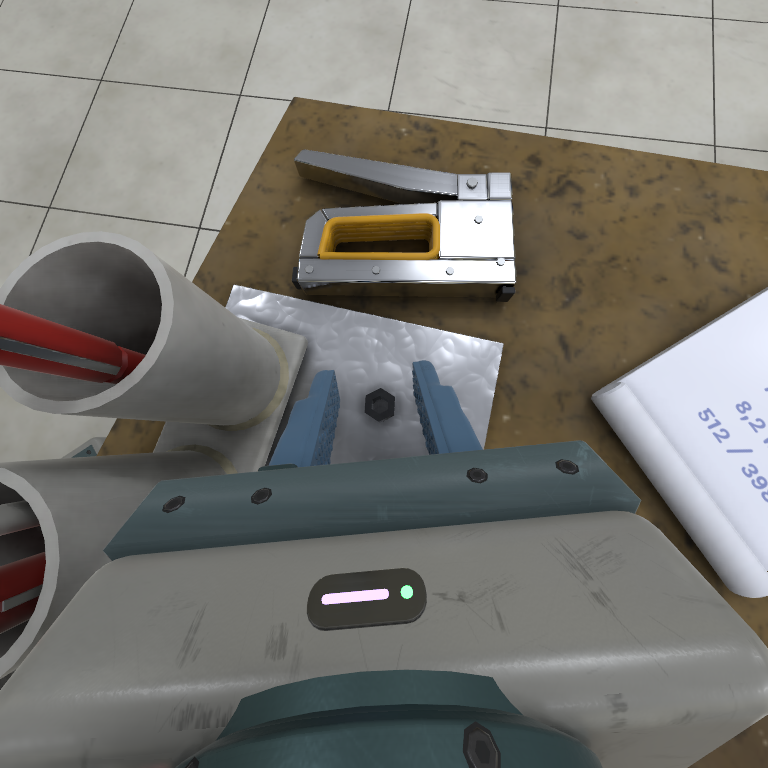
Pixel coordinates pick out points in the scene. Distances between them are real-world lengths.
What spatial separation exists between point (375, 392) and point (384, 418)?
0.058ft

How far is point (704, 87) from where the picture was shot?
1.131 metres

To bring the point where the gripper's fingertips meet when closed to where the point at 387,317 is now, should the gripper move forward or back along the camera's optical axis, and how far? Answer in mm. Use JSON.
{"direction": "forward", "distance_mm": 59}

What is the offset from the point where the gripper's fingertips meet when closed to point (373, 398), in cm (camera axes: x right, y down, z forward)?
(-0.2, 1.1, 3.0)

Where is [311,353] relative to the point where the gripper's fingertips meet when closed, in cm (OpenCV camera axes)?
(-4.7, -2.1, 5.1)

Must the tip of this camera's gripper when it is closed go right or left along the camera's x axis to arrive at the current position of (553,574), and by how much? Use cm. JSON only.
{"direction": "right", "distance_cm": 3.2}

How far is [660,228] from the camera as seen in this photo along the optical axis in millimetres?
227

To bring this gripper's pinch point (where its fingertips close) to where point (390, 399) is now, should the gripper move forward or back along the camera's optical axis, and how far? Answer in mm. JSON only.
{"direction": "forward", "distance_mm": 30}

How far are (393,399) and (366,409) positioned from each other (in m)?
0.019

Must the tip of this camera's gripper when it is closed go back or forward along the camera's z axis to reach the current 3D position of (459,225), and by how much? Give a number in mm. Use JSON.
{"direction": "forward", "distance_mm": 45}

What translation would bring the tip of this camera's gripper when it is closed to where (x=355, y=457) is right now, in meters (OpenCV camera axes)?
(-0.014, 0.051, 0.038)

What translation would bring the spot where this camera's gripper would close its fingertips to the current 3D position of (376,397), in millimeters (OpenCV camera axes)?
(0, 10, 31)

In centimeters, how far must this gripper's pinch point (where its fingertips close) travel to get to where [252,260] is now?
15.4

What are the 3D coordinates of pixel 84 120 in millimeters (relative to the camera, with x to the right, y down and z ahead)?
(-1201, -1057, 1203)

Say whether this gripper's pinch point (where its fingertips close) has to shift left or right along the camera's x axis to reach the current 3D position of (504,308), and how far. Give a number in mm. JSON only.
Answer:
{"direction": "right", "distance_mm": 93}

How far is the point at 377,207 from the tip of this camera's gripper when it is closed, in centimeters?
13.4

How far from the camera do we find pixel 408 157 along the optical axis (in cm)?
24.6

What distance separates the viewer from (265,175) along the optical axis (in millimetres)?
247

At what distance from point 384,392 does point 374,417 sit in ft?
0.057

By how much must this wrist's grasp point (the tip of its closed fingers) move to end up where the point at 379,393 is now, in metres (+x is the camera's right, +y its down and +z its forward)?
(0.002, 0.007, 0.031)
